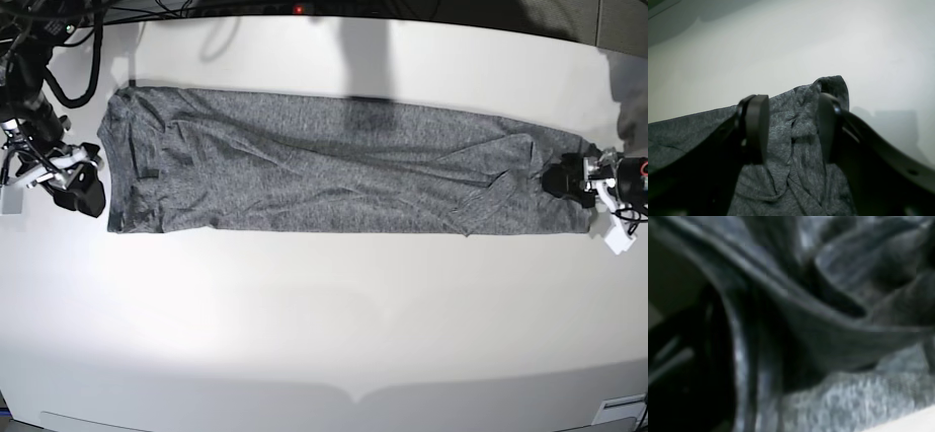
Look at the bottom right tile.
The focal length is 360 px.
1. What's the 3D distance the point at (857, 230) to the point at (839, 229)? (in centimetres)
0.6 centimetres
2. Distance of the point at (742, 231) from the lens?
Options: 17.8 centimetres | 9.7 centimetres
9.7 centimetres
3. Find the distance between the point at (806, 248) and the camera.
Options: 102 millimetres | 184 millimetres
102 millimetres
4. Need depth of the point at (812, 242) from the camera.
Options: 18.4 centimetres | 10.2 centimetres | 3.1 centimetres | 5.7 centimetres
10.2 centimetres
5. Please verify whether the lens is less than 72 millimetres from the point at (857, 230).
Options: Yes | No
No
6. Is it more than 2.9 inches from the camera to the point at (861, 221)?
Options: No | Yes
Yes
